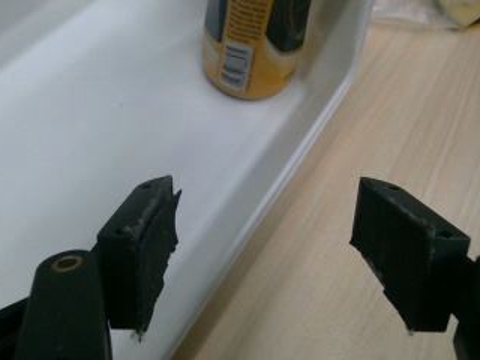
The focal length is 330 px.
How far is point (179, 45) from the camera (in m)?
0.22
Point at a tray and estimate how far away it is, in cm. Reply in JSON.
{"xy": [272, 180], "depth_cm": 17.2}
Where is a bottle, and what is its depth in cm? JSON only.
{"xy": [254, 48], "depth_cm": 16.9}
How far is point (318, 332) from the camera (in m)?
0.16
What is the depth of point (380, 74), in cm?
22.7
